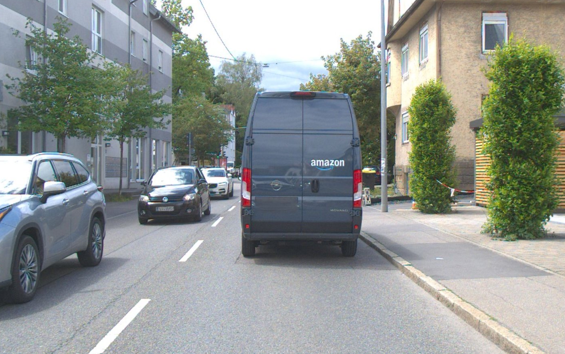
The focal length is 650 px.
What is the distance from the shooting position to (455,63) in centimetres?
2649

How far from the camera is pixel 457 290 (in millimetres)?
7775

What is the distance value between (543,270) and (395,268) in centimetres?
228

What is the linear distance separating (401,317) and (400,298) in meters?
1.00

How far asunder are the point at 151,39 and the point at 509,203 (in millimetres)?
33123

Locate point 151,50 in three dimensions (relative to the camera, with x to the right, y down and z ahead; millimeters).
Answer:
(-8381, -7689, 41649)

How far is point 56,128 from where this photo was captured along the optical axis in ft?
76.0

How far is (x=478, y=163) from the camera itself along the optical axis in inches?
846

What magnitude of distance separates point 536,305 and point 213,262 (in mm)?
5471

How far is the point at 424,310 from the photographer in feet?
24.1

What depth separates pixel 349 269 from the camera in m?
10.3

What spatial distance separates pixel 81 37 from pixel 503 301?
88.5 ft

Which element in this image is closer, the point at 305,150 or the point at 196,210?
the point at 305,150

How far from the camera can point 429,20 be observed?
1095 inches

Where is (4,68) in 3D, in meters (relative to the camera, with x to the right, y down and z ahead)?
(-9.90, -3.67, 23.32)

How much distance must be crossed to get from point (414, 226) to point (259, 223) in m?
6.20

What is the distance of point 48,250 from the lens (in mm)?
8259

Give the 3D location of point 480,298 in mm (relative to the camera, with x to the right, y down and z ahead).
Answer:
(2241, 1303, 7354)

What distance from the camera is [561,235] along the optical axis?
12.6m

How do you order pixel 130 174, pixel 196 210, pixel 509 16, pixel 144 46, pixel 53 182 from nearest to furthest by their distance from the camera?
pixel 53 182 → pixel 196 210 → pixel 509 16 → pixel 130 174 → pixel 144 46

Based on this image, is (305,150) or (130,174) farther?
(130,174)

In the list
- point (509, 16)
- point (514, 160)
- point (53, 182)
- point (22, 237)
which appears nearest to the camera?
point (22, 237)

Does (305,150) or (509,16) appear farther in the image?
(509,16)
